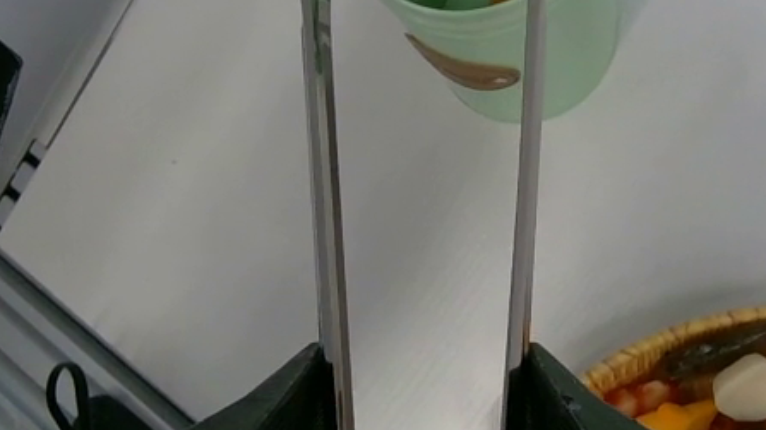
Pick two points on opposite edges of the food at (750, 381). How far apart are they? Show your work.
Physical size ≈ 3.2 cm
Opposite edges: (750, 353), (750, 420)
Apparent size = 420 − 353 = 67 px
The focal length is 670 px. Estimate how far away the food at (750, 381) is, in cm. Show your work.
Depth = focal length × physical size ÷ apparent size = 670 × 3.2 ÷ 67 = 32.0 cm
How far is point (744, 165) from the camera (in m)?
0.358
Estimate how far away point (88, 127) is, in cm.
46.5
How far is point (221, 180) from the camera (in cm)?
43.5
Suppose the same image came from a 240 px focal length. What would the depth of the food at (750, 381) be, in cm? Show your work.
Depth = focal length × physical size ÷ apparent size = 240 × 3.2 ÷ 67 = 11.5 cm
